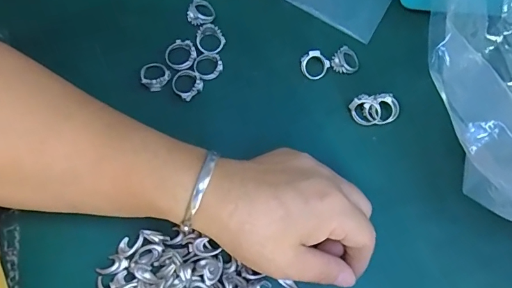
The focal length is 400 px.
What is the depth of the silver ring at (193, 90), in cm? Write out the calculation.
Edge pixels: (177, 73), (195, 95)
Actual span ≈ 2.1 cm
Apparent span = √((195 − 177)² + (95 − 73)²) = 28 px
Distance from the camera = focal length × actual span / apparent span = 400 × 2.1 / 28 = 30.0 cm
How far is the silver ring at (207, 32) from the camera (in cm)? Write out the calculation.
Edge pixels: (195, 40), (225, 41)
Actual span ≈ 2.4 cm
Apparent span = √((225 − 195)² + (41 − 40)²) = 30 px
Distance from the camera = focal length × actual span / apparent span = 400 × 2.4 / 30 = 32.0 cm
